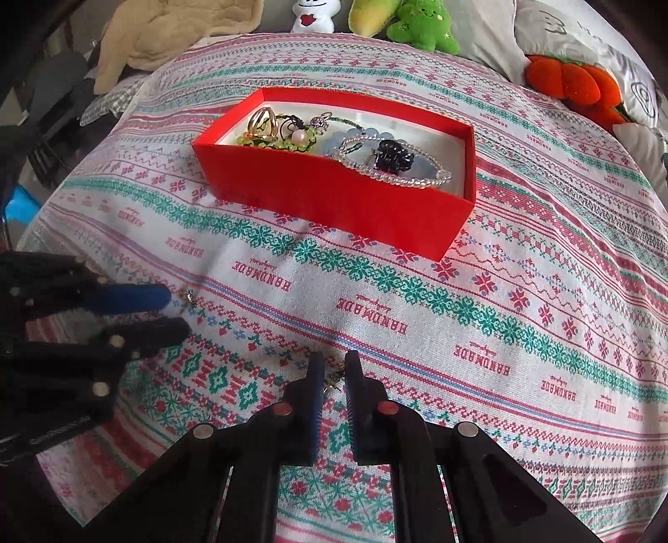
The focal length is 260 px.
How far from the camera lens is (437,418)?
4.62 inches

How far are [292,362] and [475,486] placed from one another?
107 mm

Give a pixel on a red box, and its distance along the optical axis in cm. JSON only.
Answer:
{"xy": [334, 196], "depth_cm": 14.2}

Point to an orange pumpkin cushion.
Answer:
(572, 84)

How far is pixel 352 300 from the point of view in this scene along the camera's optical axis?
145mm

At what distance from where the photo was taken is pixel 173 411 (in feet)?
0.36

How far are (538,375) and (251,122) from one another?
27.1 centimetres

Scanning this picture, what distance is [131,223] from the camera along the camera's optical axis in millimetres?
162

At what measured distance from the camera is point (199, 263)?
6.23 inches

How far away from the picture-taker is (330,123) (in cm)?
16.0

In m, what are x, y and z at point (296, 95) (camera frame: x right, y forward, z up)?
(-0.032, 0.167, 0.166)

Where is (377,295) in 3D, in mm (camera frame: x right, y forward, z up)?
(24, 146, -1)

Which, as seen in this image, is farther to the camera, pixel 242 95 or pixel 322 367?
pixel 242 95

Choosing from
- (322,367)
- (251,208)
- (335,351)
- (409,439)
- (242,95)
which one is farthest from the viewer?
(242,95)

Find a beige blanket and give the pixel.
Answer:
(166, 29)

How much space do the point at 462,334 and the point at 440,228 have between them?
0.06 m

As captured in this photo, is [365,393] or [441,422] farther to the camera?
[441,422]

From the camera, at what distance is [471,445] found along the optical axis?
0.190 feet

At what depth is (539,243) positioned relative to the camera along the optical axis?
15.7 centimetres

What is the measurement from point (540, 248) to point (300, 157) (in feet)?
0.62
